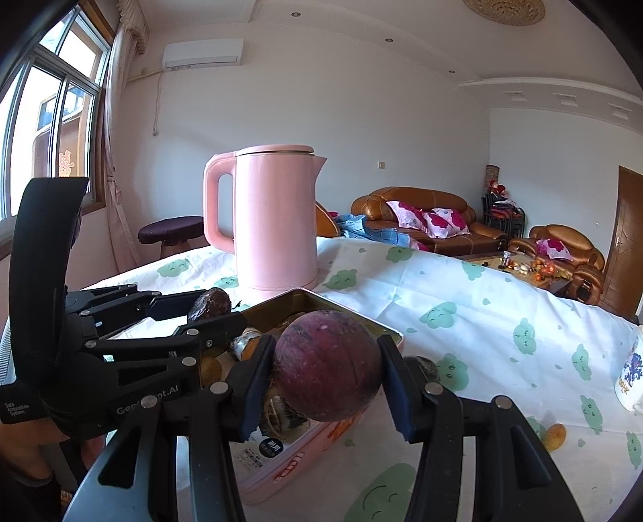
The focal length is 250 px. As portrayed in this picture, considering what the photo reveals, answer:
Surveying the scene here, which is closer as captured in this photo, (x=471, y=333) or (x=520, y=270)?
(x=471, y=333)

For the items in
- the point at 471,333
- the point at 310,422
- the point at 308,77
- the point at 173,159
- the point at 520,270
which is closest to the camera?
the point at 310,422

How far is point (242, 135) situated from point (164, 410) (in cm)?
254.3

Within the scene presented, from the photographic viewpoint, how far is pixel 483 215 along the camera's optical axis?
3435 mm

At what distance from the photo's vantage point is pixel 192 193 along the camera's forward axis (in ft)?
6.69

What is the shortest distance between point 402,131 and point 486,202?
1.92 metres

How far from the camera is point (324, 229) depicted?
51.40 inches

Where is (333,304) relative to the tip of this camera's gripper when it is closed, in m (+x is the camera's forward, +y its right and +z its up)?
(0.146, 0.009, 0.006)

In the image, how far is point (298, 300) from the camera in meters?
0.31

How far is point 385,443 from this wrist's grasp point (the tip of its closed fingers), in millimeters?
112

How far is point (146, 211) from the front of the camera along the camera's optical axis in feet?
6.17

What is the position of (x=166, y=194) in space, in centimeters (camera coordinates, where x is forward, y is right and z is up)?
(192.3, -152.3, 79.3)

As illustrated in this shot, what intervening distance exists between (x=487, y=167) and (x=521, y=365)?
186.36 inches

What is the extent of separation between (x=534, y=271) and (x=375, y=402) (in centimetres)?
199.9

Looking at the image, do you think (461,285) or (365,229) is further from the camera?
(365,229)

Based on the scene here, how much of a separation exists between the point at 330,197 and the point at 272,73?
157.4 centimetres

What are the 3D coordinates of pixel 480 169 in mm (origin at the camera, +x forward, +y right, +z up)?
(3402, 2748, 1881)

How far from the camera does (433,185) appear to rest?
3.10 m

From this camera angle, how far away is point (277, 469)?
10.9 cm

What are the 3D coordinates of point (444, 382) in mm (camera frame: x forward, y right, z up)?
(217, 124, -110)

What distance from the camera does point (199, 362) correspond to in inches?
4.27

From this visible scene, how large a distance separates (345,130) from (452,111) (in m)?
2.03

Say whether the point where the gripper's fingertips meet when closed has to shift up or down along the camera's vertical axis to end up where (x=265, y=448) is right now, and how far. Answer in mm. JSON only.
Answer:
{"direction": "down", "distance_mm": 95}

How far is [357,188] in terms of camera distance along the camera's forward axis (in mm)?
2707

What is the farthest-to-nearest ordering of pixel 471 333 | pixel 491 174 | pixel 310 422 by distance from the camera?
pixel 491 174 > pixel 471 333 > pixel 310 422

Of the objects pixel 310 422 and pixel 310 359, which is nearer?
pixel 310 359

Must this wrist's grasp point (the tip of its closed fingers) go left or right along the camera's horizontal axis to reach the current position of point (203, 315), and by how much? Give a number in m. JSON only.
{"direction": "left", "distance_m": 0.083}
